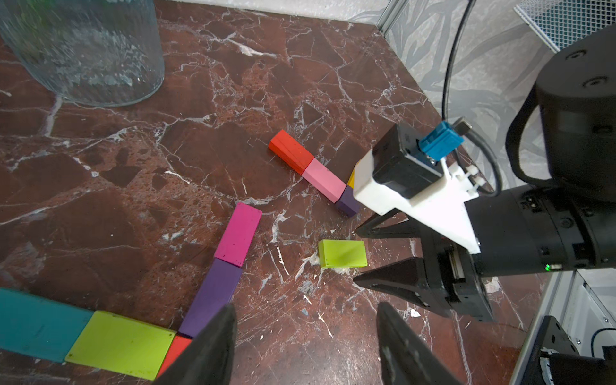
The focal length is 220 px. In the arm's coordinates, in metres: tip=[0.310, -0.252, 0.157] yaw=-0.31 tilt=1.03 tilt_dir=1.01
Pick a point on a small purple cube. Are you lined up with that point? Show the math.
Small purple cube: at (347, 205)
Going straight down, the gripper lands at: (249, 317)
Error right in the picture ≈ 0.115 m
Error up in the picture ≈ 0.127 m
Picture right, in the arm's axes = (cos(yaw), sin(yaw)) = (cos(-0.31), sin(-0.31)) = (0.952, -0.305)
Picture up, in the arm's axes = (-sin(yaw), cos(yaw)) = (0.305, 0.952)
Move = error right * picture right + error up * picture up = 0.115 * (0.952, -0.305) + 0.127 * (0.305, 0.952) = (0.148, 0.086) m
Goal = tip + move = (0.310, -0.252) + (0.148, 0.086) = (0.458, -0.166) m
Distance to move = sqrt(0.148^2 + 0.086^2) = 0.171 m
Lined up (within 0.02 m)? 0.171 >= 0.02, so no
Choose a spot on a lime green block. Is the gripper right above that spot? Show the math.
Lime green block: at (123, 345)
Going straight down, the gripper lands at: (249, 317)
Error right in the picture ≈ -0.093 m
Error up in the picture ≈ -0.018 m
Picture right, in the arm's axes = (cos(yaw), sin(yaw)) = (cos(-0.31), sin(-0.31)) = (0.952, -0.305)
Picture up, in the arm's axes = (-sin(yaw), cos(yaw)) = (0.305, 0.952)
Move = error right * picture right + error up * picture up = -0.093 * (0.952, -0.305) + (-0.018) * (0.305, 0.952) = (-0.094, 0.011) m
Goal = tip + move = (0.310, -0.252) + (-0.094, 0.011) = (0.216, -0.241) m
Distance to move = sqrt((-0.094)^2 + 0.011^2) = 0.095 m
Lined up (within 0.02 m)? 0.095 >= 0.02, so no
